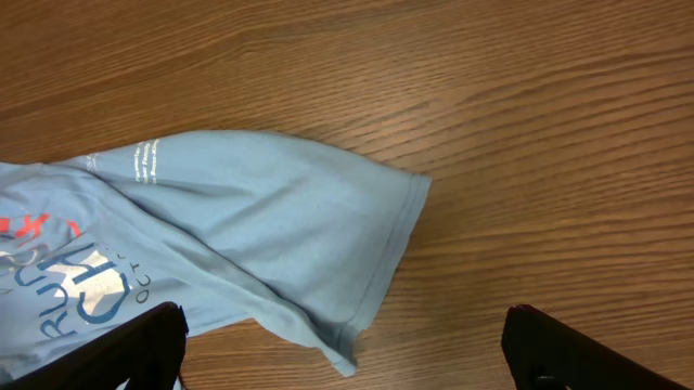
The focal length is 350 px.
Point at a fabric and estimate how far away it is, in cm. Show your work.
Pixel: (244, 225)
Endpoints: (213, 131), (215, 327)
Size in the image = √((215 − 213)² + (327 − 131)²) = 196 px
Physical size ≈ 18.5 cm
Distance = focal length × physical size / size in the image = 350 × 18.5 / 196 = 33.0 cm
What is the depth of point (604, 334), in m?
0.283
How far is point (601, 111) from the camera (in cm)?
28.0
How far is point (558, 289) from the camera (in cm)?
28.8
